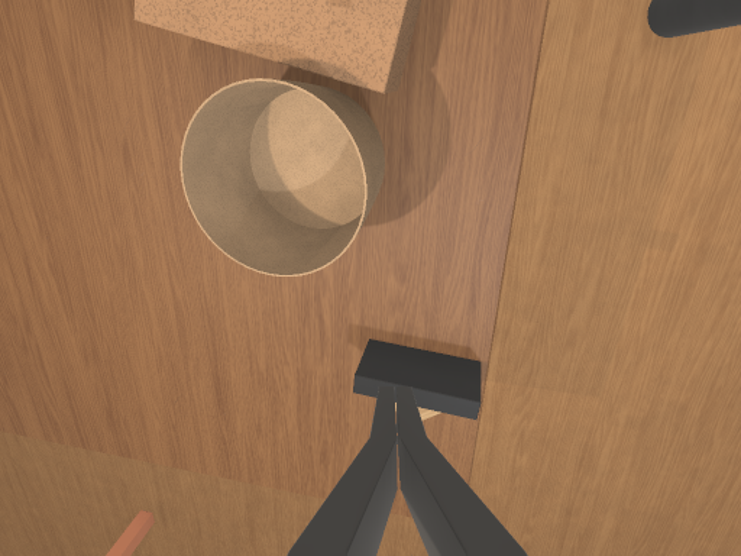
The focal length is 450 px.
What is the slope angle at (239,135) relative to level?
About 85°.
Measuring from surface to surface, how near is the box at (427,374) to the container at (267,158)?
About 11.6 centimetres.
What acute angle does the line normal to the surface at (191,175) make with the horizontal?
About 2°.
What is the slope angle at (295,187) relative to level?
About 0°.
